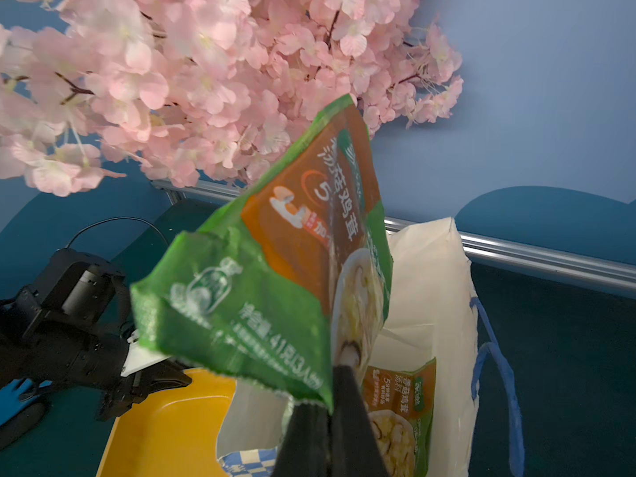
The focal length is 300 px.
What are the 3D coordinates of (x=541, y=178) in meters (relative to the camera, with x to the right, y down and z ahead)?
(0.374, -0.094, 0.494)

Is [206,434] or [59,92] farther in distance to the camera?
[206,434]

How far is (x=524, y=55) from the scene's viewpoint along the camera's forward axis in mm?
400

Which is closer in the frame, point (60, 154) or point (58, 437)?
point (60, 154)

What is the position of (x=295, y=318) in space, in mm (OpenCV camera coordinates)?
(-6, 19, 77)

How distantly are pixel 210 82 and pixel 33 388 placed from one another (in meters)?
0.609

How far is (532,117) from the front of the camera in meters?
0.444

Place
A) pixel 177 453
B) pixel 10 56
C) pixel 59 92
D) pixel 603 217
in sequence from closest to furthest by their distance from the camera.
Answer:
pixel 10 56
pixel 59 92
pixel 177 453
pixel 603 217

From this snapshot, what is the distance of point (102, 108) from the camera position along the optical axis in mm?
207

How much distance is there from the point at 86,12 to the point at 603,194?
0.668 m

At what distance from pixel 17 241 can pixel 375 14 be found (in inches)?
30.24

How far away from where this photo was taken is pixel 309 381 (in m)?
0.074

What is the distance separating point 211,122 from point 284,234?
0.186 m

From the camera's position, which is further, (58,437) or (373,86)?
(58,437)

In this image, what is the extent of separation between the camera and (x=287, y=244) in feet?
0.272

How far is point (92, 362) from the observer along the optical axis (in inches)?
13.89

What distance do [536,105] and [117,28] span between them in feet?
1.706

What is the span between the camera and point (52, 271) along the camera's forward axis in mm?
322

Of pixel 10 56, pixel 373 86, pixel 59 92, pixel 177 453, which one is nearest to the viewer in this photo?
pixel 10 56

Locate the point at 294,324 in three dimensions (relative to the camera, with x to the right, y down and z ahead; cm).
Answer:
(-0.6, 2.0, 7.6)

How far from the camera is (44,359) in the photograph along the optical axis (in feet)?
1.040

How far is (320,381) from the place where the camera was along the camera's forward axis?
0.246 ft

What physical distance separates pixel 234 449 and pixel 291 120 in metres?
0.287
